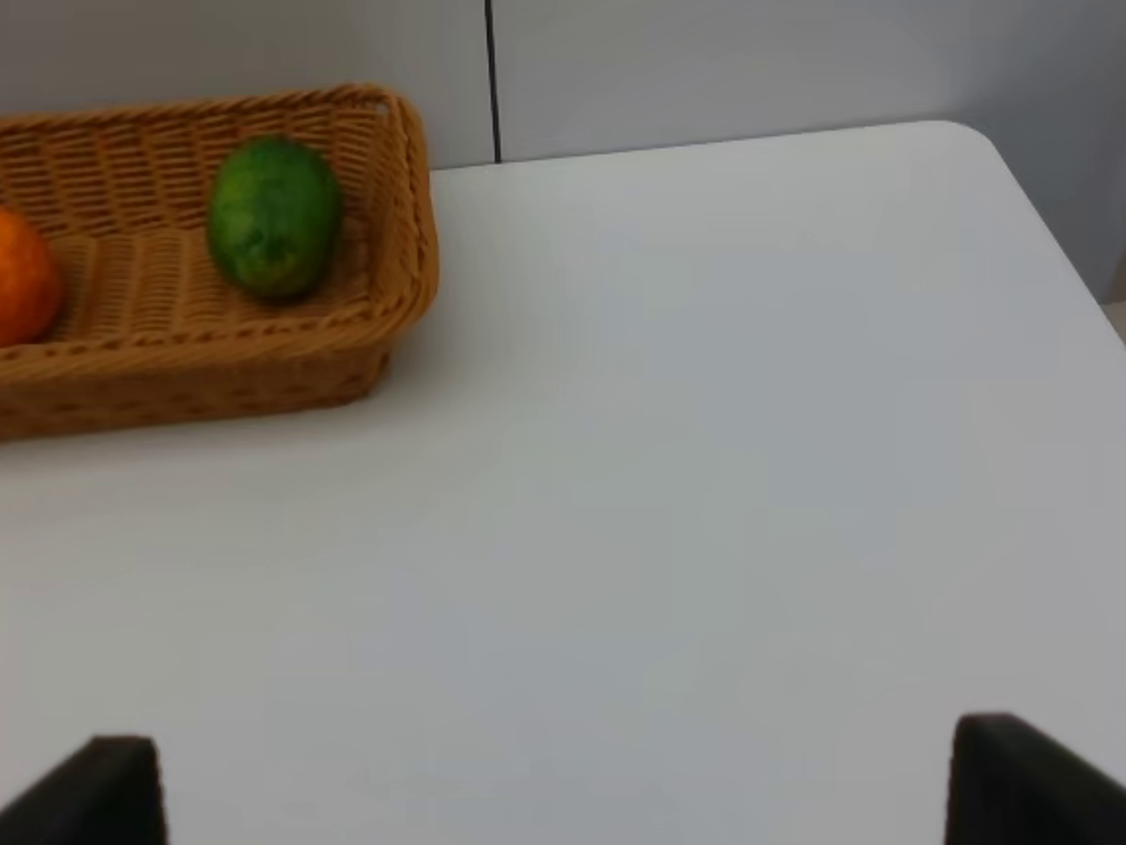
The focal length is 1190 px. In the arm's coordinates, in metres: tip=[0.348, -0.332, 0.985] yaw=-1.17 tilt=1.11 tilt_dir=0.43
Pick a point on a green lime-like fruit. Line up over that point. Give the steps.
Green lime-like fruit: pixel (274, 216)
Spot straight below the gripper: below the image
Offset right in the image ≈ -0.112 m
Offset up in the image ≈ 0.348 m
Image right, in the arm's axes = (cos(yaw), sin(yaw)) = (cos(-1.17), sin(-1.17)) = (0.390, -0.921)
Image up, in the arm's axes = (-sin(yaw), cos(yaw)) = (0.921, 0.390)
Move = offset right × image right + offset up × image up = -0.112 × (0.390, -0.921) + 0.348 × (0.921, 0.390) = (0.277, 0.239) m
Target = tip + move = (0.348, -0.332) + (0.277, 0.239) = (0.625, -0.093) m
Distance to move = √(0.277² + 0.239²) = 0.366 m
Lined up before the move (within 0.02 m)? 0.366 ≥ 0.02, so no
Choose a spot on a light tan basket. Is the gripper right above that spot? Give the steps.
Light tan basket: pixel (143, 386)
Spot straight below the gripper: below the image
Offset right in the image ≈ -0.163 m
Offset up in the image ≈ 0.285 m
Image right, in the arm's axes = (cos(yaw), sin(yaw)) = (cos(-1.17), sin(-1.17)) = (0.390, -0.921)
Image up, in the arm's axes = (-sin(yaw), cos(yaw)) = (0.921, 0.390)
Move = offset right × image right + offset up × image up = -0.163 × (0.390, -0.921) + 0.285 × (0.921, 0.390) = (0.199, 0.261) m
Target = tip + move = (0.348, -0.332) + (0.199, 0.261) = (0.547, -0.071) m
Distance to move = √(0.199² + 0.261²) = 0.328 m
Lined up (within 0.02 m)? 0.328 ≥ 0.02, so no
